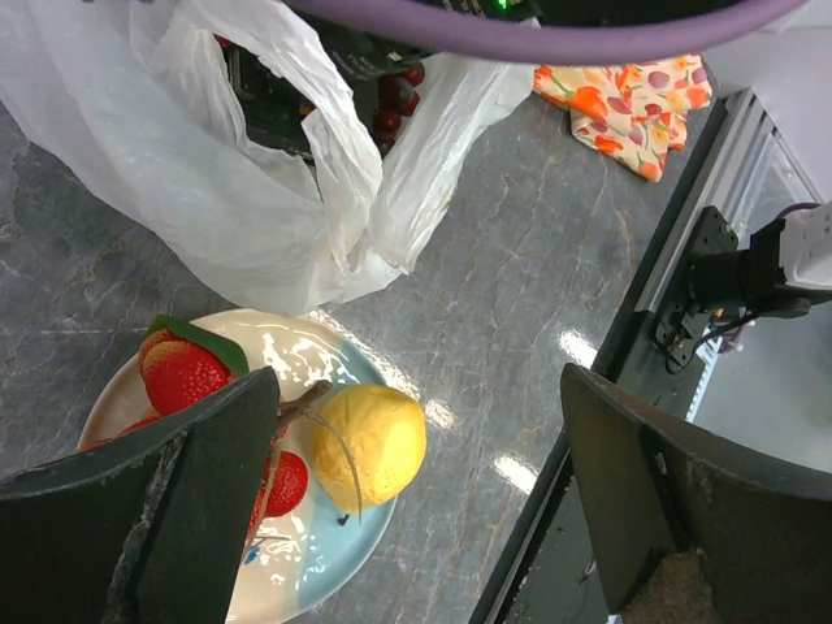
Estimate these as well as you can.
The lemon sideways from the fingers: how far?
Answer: Left by 0.024 m.
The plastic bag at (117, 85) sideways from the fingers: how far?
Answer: Left by 0.125 m.
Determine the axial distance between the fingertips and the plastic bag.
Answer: 0.127 m.
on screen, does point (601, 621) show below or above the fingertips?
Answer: Below.
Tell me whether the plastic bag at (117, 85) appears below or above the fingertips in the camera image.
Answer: Above.
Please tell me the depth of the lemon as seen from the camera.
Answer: 0.307 m.
